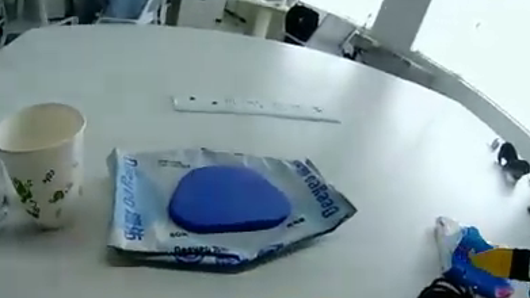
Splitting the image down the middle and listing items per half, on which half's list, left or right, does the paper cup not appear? Right
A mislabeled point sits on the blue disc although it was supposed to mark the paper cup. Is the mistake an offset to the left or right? Right
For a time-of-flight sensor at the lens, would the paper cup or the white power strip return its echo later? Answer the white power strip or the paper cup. The white power strip
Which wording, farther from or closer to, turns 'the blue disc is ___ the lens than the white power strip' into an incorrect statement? Farther from
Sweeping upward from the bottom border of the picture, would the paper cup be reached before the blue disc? No
